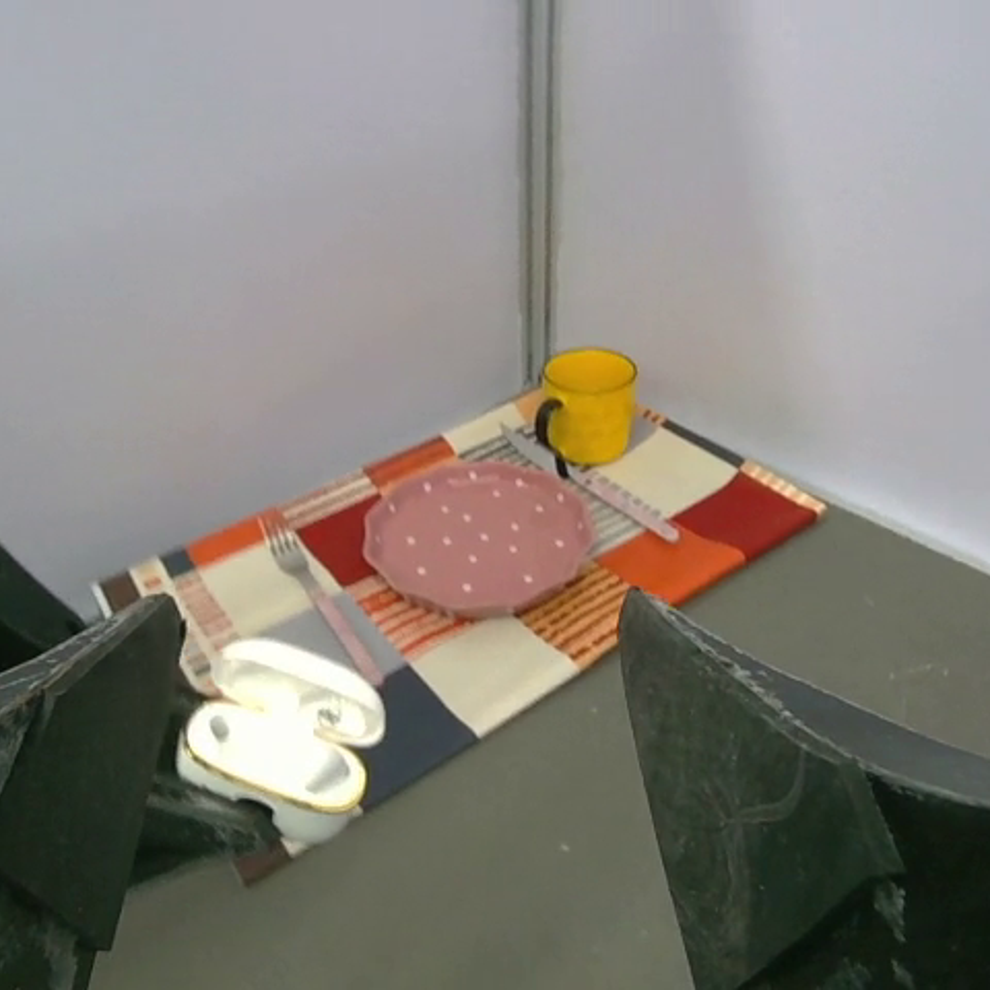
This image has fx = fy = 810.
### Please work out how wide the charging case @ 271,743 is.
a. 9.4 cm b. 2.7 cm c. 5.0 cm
c. 5.0 cm

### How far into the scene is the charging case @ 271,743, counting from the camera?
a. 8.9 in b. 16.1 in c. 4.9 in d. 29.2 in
a. 8.9 in

